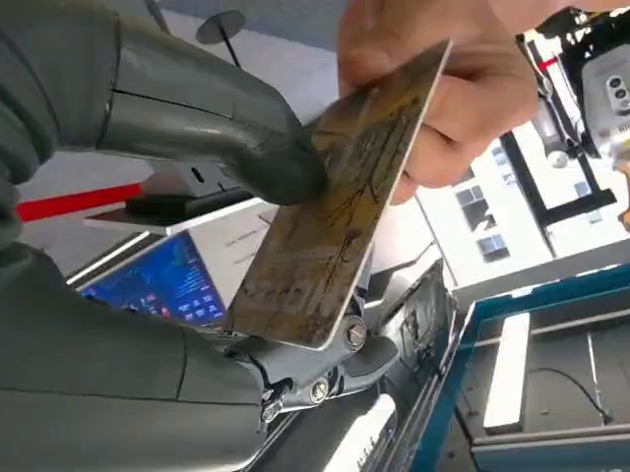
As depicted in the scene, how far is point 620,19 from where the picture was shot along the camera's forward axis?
1519 mm

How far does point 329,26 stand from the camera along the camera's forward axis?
9.730 ft

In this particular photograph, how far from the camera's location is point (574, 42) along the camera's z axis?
64.73 inches

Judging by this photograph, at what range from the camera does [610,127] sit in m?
1.52

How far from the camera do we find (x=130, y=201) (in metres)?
1.11

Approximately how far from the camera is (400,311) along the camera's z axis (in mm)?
2809

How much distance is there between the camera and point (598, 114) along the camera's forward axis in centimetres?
154.5
